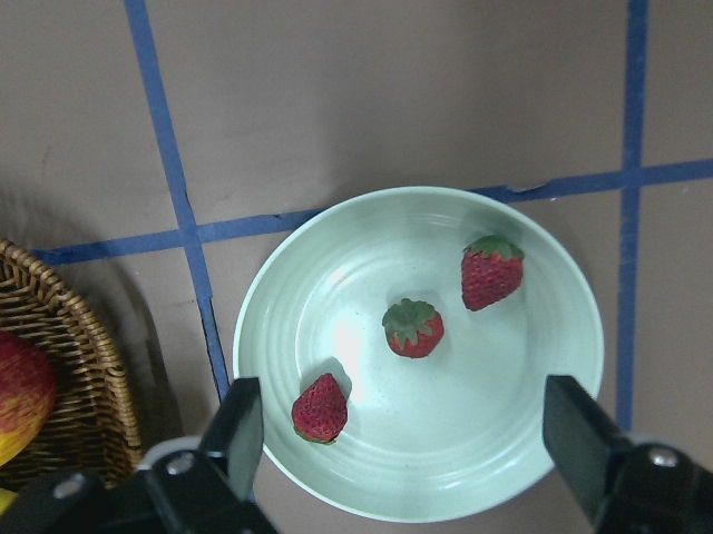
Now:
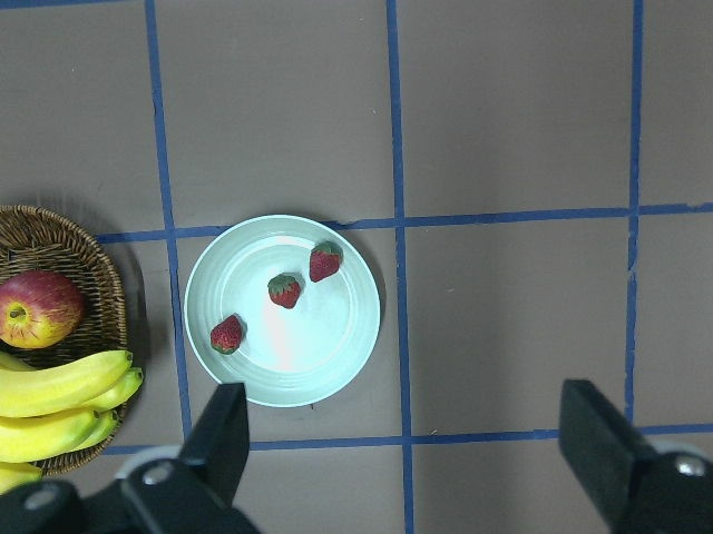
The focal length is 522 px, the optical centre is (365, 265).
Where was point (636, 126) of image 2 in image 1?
out of view
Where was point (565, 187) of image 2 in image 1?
out of view
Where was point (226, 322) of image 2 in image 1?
[315, 388]
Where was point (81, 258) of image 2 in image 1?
[37, 295]
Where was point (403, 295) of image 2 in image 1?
[633, 314]
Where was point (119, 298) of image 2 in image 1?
[113, 371]
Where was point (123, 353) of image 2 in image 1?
hidden
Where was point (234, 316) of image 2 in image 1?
[328, 377]
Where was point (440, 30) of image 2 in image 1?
out of view
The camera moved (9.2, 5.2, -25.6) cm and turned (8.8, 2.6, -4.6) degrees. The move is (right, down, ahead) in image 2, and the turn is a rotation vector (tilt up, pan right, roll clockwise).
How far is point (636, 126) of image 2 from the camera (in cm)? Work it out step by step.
Match in image 1: out of view, so can't triangulate
Estimated depth ≈ 51.8 cm
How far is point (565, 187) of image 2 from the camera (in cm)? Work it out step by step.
Match in image 1: out of view, so can't triangulate
Estimated depth ≈ 52.7 cm
